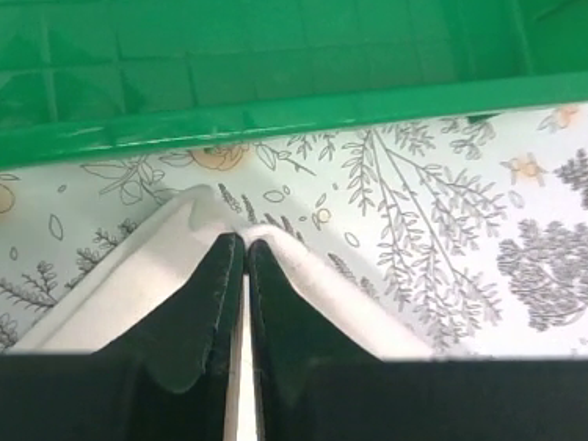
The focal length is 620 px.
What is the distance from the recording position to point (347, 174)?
272 millimetres

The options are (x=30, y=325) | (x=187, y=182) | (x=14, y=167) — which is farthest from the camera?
(x=187, y=182)

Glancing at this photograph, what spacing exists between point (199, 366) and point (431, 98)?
16.5cm

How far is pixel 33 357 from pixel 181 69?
227 mm

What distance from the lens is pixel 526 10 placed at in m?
0.300

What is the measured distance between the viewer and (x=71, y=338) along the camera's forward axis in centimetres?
22.5

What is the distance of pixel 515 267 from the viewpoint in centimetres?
29.9

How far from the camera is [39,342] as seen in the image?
221 millimetres

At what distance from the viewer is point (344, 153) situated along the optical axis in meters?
0.272

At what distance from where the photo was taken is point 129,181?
0.238 meters

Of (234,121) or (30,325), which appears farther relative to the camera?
(30,325)

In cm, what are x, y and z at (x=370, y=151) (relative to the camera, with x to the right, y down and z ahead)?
(3.4, -3.1, 27.7)

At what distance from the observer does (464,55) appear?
0.296 meters

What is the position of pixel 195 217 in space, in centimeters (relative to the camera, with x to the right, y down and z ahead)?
(-4.0, -0.1, 24.6)

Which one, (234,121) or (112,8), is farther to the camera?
(112,8)

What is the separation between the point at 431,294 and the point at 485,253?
0.113 feet

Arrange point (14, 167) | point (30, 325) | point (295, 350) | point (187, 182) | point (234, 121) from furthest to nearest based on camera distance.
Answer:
point (187, 182) → point (30, 325) → point (234, 121) → point (14, 167) → point (295, 350)

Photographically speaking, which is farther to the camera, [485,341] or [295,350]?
[485,341]

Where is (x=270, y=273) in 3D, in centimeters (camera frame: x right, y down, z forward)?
(-0.5, 1.0, 11.6)

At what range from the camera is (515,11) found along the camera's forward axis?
0.304 metres

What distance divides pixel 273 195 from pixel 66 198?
8.4cm

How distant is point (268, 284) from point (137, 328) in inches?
1.08

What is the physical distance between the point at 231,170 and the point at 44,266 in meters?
0.082
